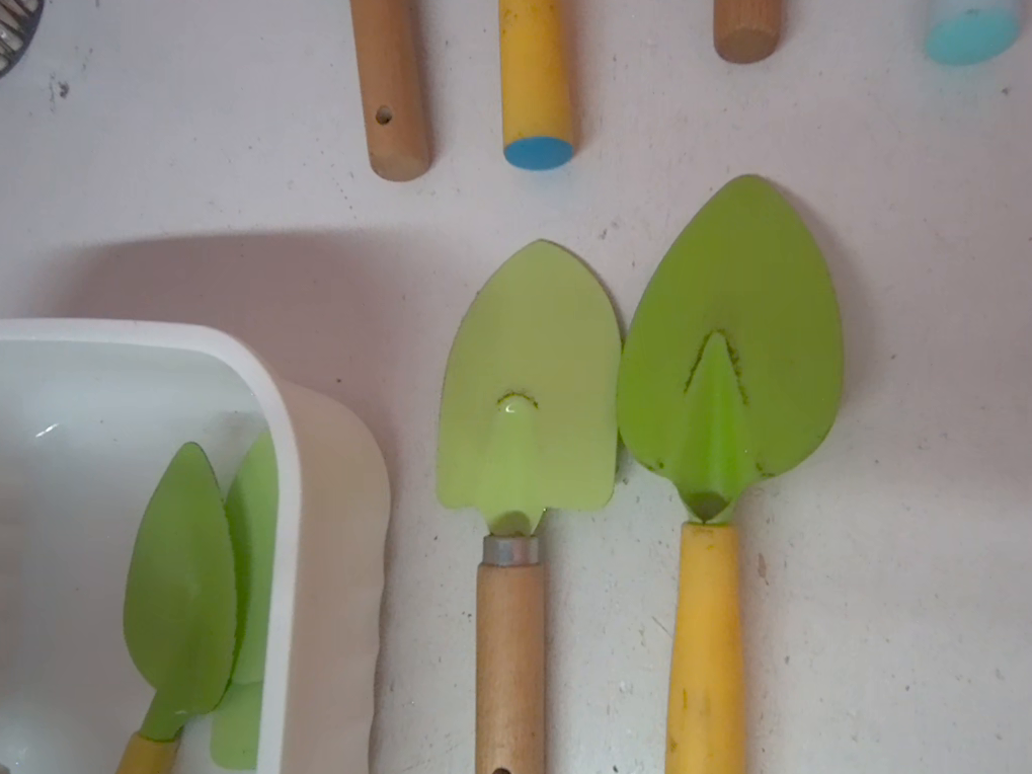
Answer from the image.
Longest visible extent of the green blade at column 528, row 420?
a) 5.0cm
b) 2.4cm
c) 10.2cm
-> c
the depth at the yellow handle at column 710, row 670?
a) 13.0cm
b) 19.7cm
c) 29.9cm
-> b
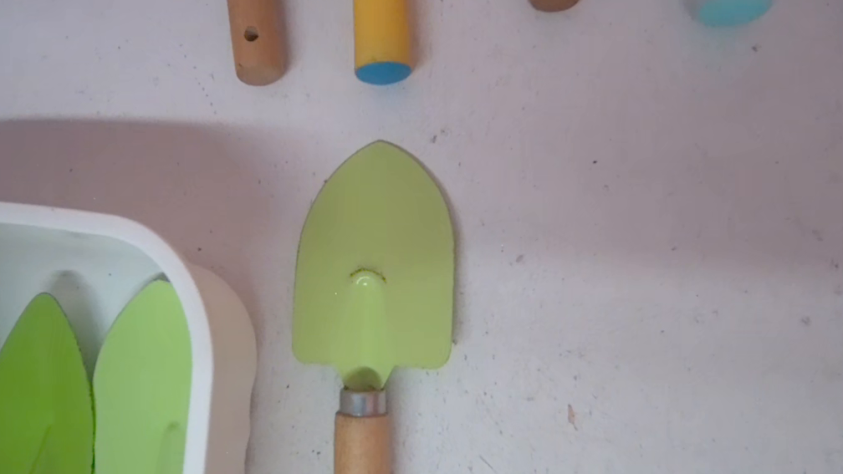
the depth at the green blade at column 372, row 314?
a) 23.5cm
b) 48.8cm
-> a
